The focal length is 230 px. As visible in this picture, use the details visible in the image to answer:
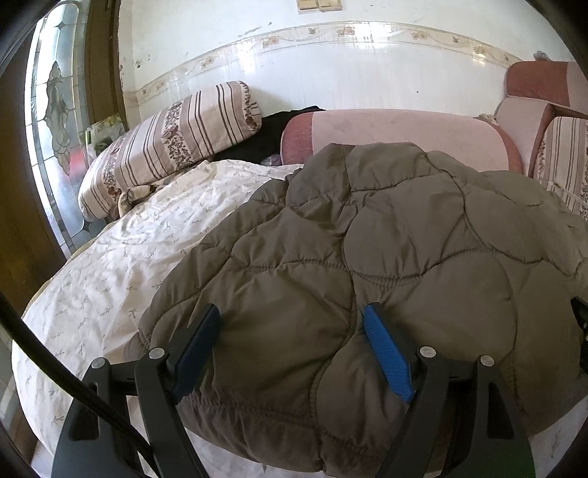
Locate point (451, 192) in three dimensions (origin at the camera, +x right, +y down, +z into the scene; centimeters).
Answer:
(12.2, -4.2, 14.0)

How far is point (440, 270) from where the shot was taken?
10.0 centimetres

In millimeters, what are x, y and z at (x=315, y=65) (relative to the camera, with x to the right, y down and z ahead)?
(89, -690, 660)

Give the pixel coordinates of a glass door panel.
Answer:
(55,129)

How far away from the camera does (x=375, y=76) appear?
0.64 m

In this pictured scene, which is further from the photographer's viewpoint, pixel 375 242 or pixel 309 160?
pixel 309 160

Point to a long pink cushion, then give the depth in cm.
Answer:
(397,136), 50.9 cm

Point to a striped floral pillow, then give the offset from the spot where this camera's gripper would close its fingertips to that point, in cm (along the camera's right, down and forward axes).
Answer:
(173,143), offset (-36.4, -34.6, 44.1)

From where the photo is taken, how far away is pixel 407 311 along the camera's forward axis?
0.09m

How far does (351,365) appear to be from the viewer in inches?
3.27

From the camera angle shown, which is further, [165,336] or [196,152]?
[196,152]

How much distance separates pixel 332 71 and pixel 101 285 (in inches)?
37.42

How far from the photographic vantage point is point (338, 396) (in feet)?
0.24

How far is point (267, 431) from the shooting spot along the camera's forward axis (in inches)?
2.78

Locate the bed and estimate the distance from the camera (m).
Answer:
(110, 265), 0.325 m

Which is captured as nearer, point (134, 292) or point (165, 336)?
point (165, 336)

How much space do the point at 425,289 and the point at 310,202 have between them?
14.1 cm

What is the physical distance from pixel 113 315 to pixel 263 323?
24.5cm

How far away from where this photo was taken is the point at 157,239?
392 mm

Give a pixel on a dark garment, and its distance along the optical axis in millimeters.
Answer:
(272, 129), 672 millimeters

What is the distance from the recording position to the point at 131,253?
1.136 feet

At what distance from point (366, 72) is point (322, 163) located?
2.422 ft
